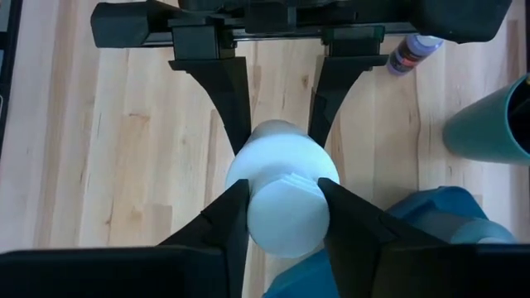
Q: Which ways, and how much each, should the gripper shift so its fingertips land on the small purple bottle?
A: 15.1 centimeters to the right; 5.7 centimeters up; 20.5 centimeters forward
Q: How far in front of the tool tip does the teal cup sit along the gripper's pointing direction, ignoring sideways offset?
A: About 14.1 centimeters
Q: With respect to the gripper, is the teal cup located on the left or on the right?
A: Right
